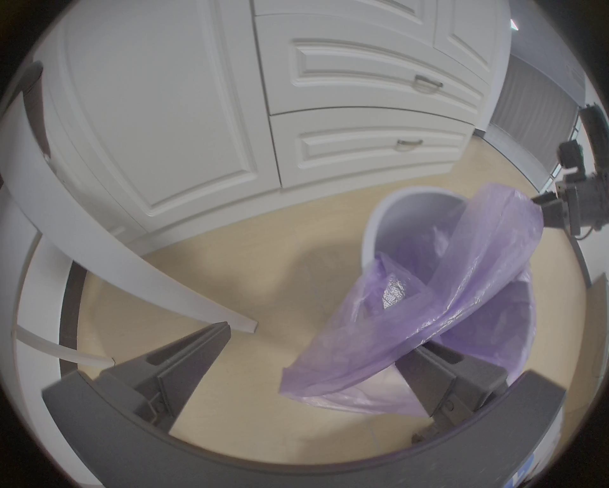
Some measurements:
Need to know the nearer one: the spot at column 204, row 196 or the spot at column 310, row 207. -> The spot at column 204, row 196
Compute the depth of the spot at column 251, row 343 in camera coordinates. -> 29.5cm
Can you see whether the spot at column 255, row 107 or the spot at column 407, row 204 is farther from the camera? -> The spot at column 255, row 107
Which lies at the greater depth: the spot at column 193, row 141 or the spot at column 239, row 206? -> The spot at column 239, row 206
